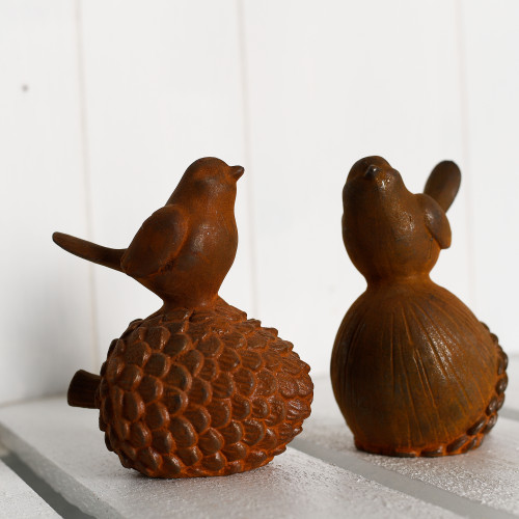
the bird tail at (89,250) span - 3.1 centimetres
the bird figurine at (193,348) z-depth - 48.4 centimetres
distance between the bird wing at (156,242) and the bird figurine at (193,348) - 4.6 centimetres
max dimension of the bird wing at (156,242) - 3.5 centimetres
